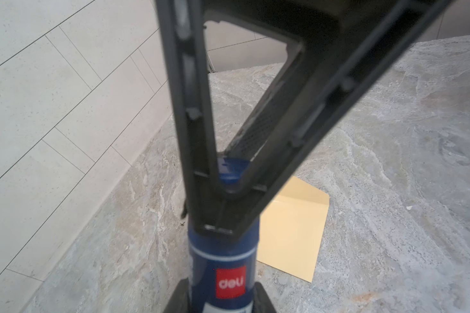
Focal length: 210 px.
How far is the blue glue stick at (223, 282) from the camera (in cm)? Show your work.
True size ≈ 2.3 cm
Opposite edges: (190, 282), (254, 282)
Apparent size = 254 - 190 = 64 px
Distance = focal length * true size / apparent size = 210 * 2.3 / 64 = 7.5 cm
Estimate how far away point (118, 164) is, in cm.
62.9
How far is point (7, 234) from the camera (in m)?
0.45
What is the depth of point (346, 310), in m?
0.25
